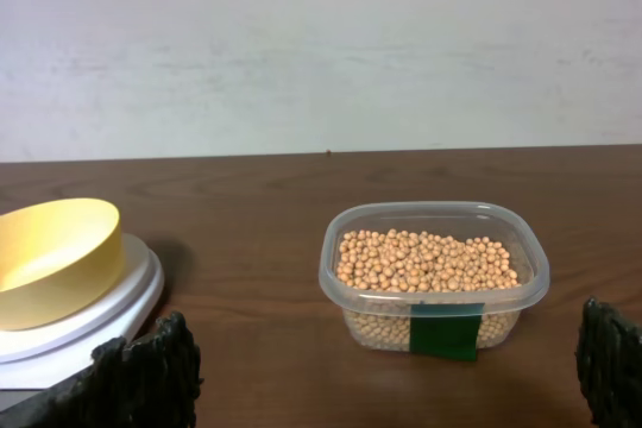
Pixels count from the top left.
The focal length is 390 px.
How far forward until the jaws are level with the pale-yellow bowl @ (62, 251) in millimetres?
Approximately 212 mm.
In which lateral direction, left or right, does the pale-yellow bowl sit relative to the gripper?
Left.
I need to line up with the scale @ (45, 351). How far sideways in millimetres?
Left 235 mm.
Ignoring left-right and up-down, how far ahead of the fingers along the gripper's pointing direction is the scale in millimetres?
Approximately 131 mm.
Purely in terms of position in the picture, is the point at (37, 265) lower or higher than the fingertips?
Higher.
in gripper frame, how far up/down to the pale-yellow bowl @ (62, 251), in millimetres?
Down 97 mm.
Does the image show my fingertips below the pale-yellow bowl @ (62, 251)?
Yes.
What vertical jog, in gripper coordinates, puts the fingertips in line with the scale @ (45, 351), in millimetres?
Down 131 mm.
